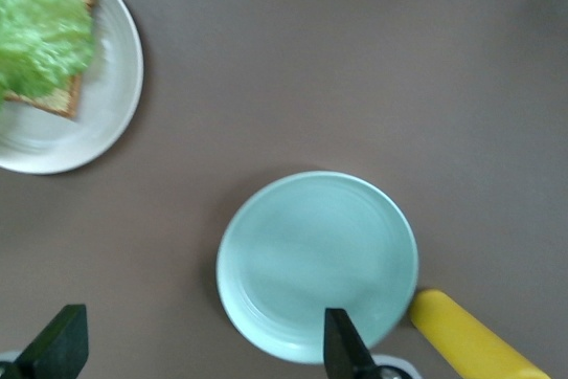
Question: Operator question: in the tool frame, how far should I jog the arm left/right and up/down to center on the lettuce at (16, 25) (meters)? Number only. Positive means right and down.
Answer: (-0.168, -0.157)

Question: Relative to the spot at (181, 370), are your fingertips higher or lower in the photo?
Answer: Higher

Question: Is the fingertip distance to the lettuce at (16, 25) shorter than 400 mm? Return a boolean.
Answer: True

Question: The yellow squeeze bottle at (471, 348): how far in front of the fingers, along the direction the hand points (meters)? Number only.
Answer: 0.166

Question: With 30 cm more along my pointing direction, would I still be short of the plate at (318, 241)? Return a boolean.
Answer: False

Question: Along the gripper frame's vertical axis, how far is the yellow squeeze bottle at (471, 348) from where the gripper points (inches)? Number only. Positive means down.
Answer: +4.5

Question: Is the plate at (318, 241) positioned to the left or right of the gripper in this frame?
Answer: right

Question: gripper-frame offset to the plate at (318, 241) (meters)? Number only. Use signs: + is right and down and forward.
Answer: (+0.097, +0.042, +0.245)

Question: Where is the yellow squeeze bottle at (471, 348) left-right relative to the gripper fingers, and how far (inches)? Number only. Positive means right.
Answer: +8.4

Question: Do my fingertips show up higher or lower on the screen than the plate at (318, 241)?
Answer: Lower

